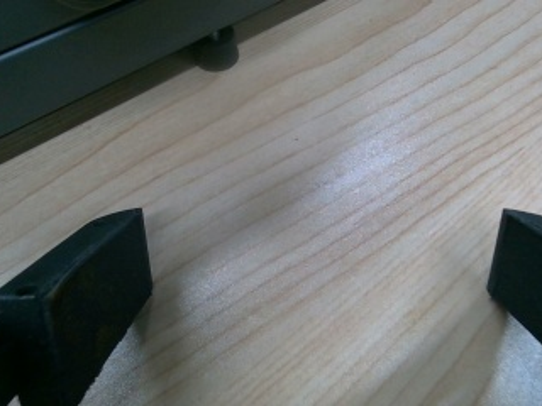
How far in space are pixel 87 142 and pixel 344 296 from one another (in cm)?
6.5

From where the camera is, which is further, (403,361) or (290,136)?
(290,136)

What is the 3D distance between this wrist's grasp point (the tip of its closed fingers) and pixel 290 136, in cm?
3.8

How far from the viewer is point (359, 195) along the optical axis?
7.7 cm

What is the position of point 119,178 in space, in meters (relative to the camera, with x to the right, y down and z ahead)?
(-0.033, -0.005, 0.080)

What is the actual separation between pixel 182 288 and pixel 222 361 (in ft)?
0.05

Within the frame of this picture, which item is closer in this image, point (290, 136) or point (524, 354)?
point (524, 354)

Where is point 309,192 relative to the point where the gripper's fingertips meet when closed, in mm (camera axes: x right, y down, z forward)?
(-5, -10, -36)

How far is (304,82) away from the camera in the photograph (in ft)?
0.30

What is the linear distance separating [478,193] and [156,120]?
0.07m

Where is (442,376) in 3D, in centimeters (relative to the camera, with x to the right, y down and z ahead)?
(2.9, 2.9, 6.0)

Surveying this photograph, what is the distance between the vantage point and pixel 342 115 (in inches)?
3.40

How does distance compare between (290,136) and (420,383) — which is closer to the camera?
(420,383)

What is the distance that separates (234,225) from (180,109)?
0.03 m

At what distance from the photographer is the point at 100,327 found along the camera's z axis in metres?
0.05

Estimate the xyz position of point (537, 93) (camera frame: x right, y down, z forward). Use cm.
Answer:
(6.6, -2.7, 8.8)

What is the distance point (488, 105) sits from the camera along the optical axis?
0.285 feet

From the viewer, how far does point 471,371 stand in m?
0.06

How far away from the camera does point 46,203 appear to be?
0.08m

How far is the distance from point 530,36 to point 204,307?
0.11 meters

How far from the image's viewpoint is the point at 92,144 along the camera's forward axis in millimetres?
84

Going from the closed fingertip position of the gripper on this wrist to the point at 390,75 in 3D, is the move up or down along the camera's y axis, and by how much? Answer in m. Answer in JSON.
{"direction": "up", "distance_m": 0.040}

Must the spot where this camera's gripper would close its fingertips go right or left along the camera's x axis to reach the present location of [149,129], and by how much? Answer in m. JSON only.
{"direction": "left", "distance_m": 0.041}

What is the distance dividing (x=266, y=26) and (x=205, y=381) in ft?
0.29

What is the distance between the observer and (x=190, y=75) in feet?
0.30
